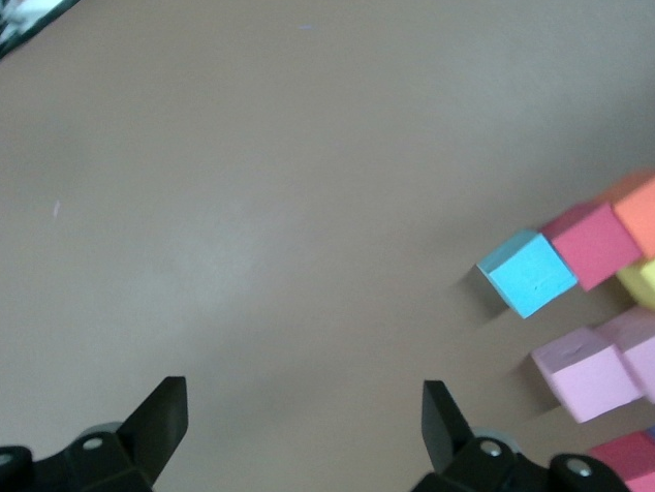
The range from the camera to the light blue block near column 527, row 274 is 382mm.
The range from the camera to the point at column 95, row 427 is 540mm.
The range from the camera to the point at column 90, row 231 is 504mm.
